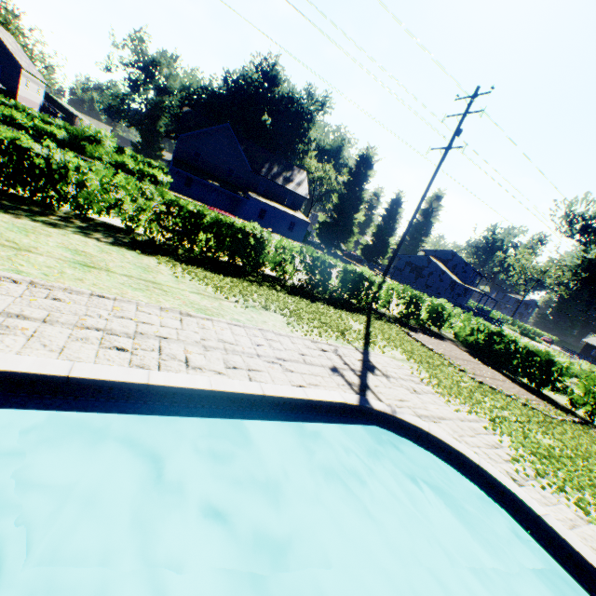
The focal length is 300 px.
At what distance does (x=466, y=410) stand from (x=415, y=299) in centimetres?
929

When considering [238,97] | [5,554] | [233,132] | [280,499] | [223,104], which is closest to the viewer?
[5,554]

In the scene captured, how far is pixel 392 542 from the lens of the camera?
6.15 m

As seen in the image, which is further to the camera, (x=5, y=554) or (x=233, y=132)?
(x=233, y=132)

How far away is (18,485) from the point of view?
3701 millimetres

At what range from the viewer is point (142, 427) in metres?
4.07

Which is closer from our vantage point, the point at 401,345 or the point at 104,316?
the point at 104,316

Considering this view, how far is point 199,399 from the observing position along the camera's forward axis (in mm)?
4254

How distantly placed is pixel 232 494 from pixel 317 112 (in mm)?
65190

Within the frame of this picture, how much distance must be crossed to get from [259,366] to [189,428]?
154 cm

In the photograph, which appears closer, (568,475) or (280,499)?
(280,499)

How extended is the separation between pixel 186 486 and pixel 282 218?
138ft

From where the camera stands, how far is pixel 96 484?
413 cm

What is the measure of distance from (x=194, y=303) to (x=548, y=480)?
27.1 ft

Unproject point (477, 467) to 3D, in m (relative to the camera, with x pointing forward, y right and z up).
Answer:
(5.35, 3.22, -3.05)

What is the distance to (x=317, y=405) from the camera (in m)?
5.25

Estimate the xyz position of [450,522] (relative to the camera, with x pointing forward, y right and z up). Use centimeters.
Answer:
(557, 285, -421)

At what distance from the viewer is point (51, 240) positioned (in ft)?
22.9

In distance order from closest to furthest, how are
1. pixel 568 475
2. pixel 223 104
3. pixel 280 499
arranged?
1. pixel 280 499
2. pixel 568 475
3. pixel 223 104

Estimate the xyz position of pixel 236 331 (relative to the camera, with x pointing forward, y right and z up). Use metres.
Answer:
(6.46, -1.34, -0.72)

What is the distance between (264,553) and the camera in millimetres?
5445

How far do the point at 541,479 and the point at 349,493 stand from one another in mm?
3756

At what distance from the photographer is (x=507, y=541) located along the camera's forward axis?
4.91m
